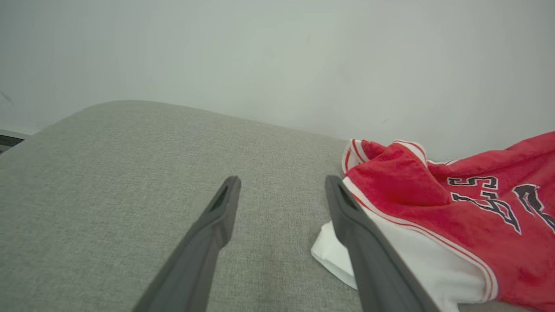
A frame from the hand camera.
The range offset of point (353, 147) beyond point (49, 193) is 76 mm.
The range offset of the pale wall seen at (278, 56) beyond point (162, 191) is 298 mm.
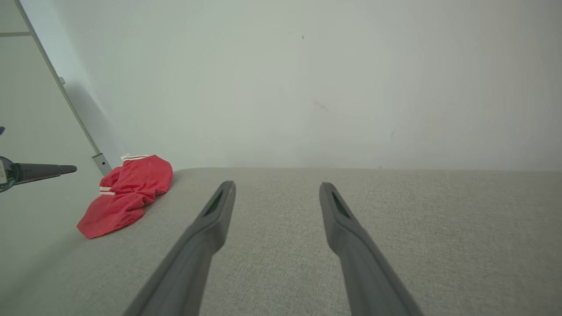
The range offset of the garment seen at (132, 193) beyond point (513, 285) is 226 mm.
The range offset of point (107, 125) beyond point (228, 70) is 349 mm.
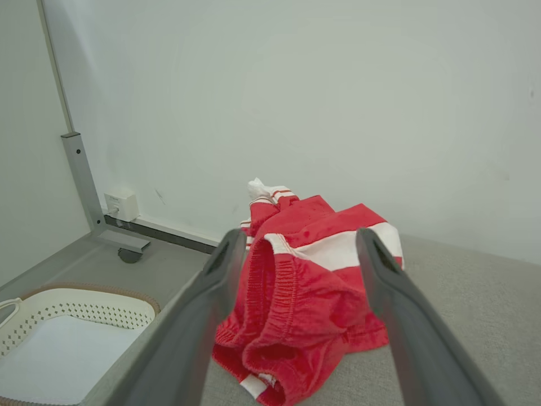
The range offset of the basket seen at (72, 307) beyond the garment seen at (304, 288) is 406 mm.
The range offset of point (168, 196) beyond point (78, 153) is 123 mm.
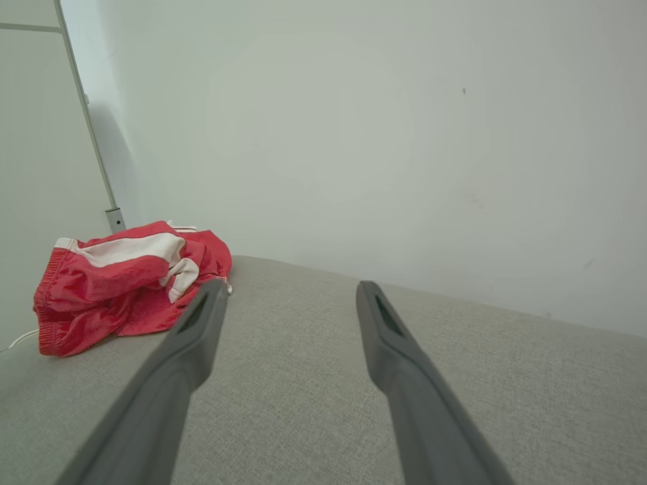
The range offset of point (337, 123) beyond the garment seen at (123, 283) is 277 mm.
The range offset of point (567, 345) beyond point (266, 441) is 90 mm.
